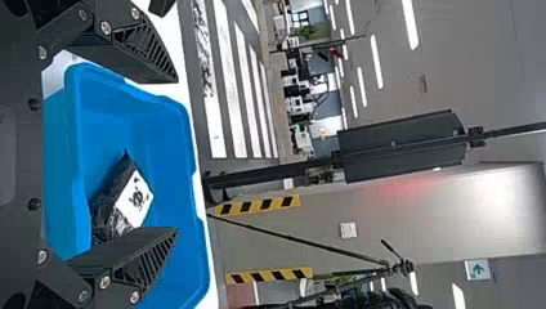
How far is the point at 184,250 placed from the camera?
474 mm

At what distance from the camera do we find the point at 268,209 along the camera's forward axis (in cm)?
250.0

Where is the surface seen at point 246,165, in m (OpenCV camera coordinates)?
(-0.429, 0.171, 3.916)

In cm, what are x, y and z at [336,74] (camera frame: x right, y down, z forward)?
(181.1, -241.8, 852.0)

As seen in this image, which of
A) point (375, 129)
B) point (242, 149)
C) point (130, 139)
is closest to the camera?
point (130, 139)

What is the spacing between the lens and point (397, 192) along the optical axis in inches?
91.54

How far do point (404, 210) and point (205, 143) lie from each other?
6.071 ft

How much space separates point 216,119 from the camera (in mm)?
2991

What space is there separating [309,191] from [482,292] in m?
2.52

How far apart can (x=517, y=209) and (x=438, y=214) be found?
0.57 m

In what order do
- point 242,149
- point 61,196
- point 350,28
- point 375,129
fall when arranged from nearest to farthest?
point 61,196 < point 375,129 < point 242,149 < point 350,28

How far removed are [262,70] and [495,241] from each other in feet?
16.94

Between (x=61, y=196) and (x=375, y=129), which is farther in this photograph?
(x=375, y=129)

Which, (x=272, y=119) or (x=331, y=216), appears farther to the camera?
(x=272, y=119)

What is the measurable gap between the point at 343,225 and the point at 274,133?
4603 millimetres

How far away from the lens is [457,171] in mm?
2395

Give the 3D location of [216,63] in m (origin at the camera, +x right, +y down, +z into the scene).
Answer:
(-0.676, -1.004, 3.128)

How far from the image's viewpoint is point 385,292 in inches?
102.81

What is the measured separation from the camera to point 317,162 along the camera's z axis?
1697 mm

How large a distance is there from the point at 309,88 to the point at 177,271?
8.58 metres

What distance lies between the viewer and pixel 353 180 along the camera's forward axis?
179.2 centimetres

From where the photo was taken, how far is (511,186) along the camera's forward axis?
2166mm
